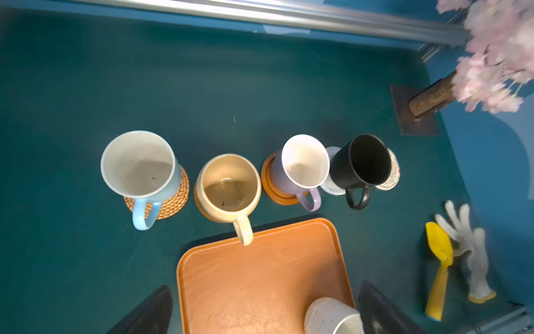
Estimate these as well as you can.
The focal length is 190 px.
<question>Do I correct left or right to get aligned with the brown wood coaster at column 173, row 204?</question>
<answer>left</answer>
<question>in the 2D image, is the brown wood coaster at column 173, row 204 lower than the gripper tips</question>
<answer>nope</answer>
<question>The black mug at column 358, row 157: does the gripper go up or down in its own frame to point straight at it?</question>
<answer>down</answer>
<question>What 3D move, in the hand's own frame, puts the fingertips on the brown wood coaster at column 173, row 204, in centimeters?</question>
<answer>16 cm to the left; 10 cm down; 21 cm forward</answer>
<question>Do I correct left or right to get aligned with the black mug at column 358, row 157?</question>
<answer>right</answer>
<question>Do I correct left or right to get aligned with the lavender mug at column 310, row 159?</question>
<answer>right</answer>
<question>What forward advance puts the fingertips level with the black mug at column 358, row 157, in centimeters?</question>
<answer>29 cm</answer>
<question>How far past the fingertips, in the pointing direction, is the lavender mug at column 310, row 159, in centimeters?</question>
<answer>25 cm</answer>
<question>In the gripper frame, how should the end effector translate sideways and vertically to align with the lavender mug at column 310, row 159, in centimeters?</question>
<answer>8 cm to the right; 4 cm down</answer>
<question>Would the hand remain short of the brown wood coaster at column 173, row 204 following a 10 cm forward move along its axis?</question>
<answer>yep</answer>
